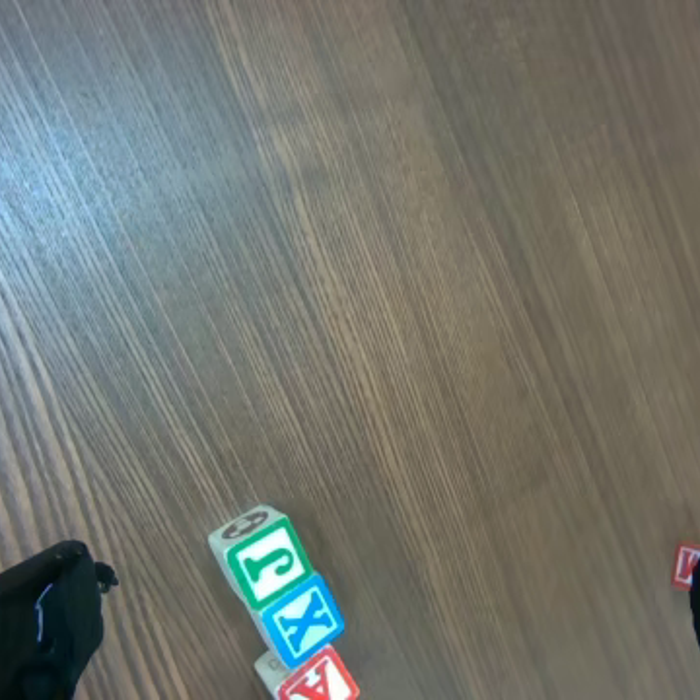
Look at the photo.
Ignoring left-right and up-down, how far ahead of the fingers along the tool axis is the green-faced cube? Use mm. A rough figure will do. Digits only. 125
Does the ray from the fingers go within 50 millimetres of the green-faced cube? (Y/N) N.
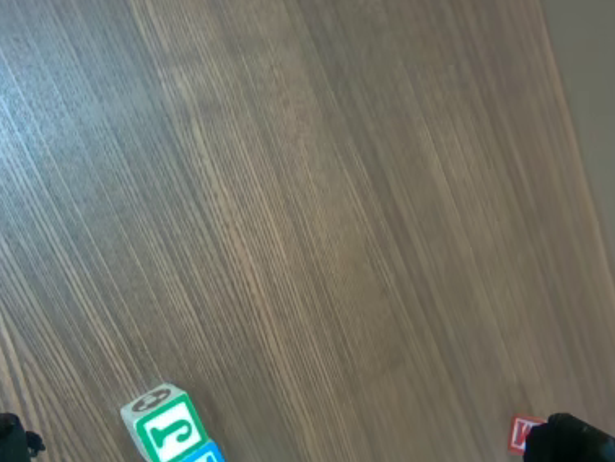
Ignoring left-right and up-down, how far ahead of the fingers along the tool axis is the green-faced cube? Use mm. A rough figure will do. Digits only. 125
